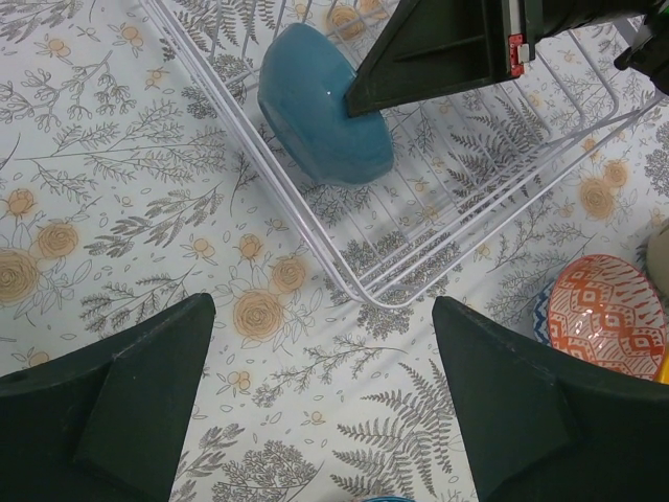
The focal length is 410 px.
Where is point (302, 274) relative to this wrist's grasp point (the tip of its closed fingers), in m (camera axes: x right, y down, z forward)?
(-0.018, -0.002, 0.193)

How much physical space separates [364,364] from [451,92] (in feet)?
0.713

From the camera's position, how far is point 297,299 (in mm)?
338

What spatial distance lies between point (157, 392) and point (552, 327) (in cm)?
37.1

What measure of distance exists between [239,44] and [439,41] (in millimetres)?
214

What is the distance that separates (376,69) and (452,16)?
0.162 feet

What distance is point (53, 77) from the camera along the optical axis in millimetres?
326

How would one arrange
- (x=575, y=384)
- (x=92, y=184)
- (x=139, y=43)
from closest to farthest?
(x=575, y=384) → (x=92, y=184) → (x=139, y=43)

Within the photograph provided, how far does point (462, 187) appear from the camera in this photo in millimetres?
392

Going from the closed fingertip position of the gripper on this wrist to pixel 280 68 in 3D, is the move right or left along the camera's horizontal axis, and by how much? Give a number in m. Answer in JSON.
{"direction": "left", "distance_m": 0.025}

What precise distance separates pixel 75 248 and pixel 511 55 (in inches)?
12.48

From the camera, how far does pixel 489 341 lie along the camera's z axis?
10.1cm

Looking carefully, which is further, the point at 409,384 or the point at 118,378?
the point at 409,384

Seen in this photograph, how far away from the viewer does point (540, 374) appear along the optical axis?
3.10 inches

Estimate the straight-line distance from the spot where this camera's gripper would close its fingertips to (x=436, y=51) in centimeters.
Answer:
16.1

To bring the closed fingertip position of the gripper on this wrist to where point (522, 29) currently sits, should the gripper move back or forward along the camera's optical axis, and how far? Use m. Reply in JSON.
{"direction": "forward", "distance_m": 0.059}

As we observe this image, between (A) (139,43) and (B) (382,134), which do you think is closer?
(B) (382,134)

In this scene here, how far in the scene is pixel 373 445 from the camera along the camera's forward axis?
331 millimetres

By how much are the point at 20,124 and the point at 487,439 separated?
379 millimetres

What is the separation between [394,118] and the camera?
389mm

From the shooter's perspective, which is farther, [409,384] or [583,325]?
[583,325]

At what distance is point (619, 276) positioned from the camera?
1.178 feet

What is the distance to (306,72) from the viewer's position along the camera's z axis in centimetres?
23.0

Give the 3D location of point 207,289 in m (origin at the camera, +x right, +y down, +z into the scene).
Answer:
(-0.094, 0.027, 0.324)

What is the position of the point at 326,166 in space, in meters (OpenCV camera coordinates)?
(0.000, -0.054, 0.251)

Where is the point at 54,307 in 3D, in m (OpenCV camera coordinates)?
(-0.199, 0.039, 0.297)

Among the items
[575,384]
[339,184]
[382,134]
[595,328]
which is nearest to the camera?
[575,384]
